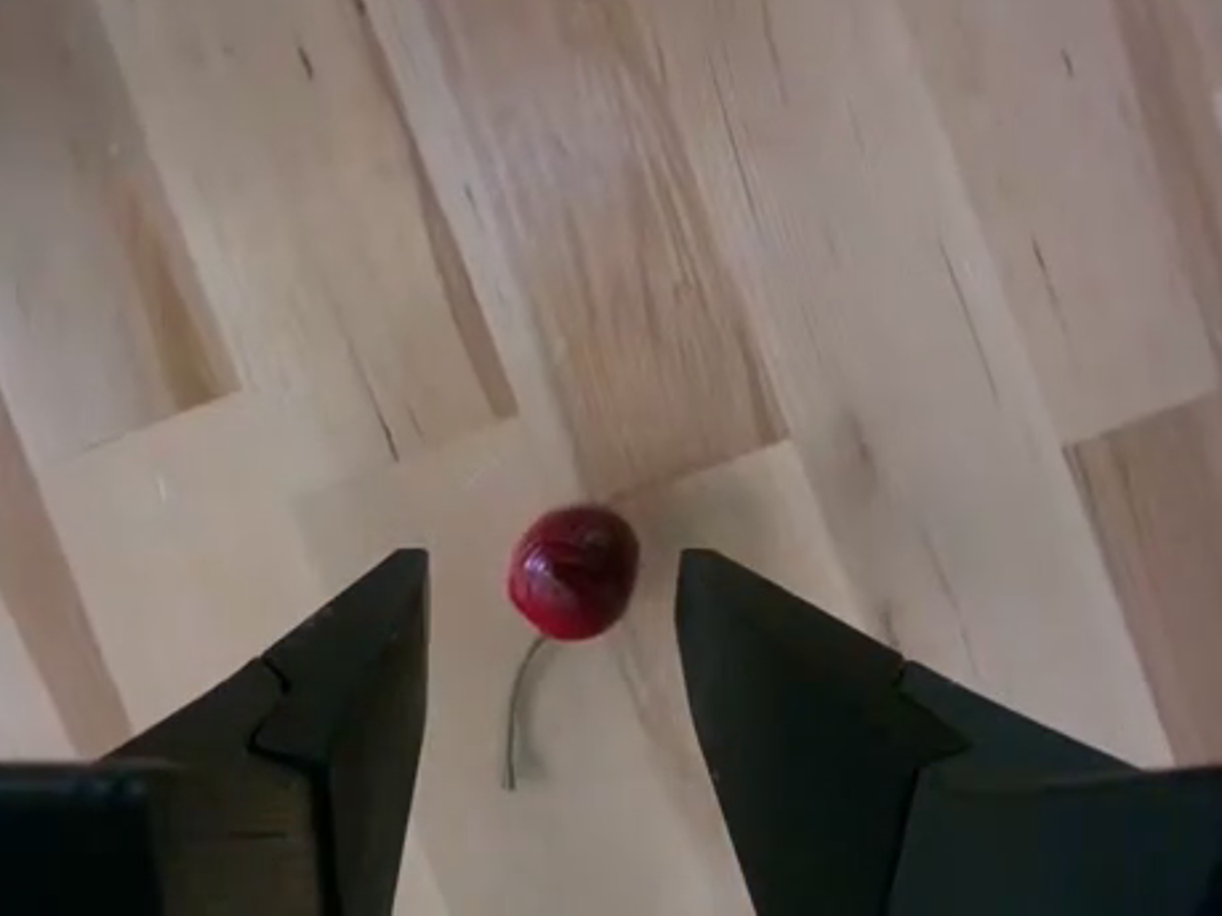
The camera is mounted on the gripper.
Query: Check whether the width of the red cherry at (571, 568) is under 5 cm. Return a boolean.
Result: true
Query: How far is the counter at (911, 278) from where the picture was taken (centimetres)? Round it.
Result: 15 cm
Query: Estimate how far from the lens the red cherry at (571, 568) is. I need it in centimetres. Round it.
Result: 14 cm
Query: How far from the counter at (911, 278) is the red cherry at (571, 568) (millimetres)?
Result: 81 mm
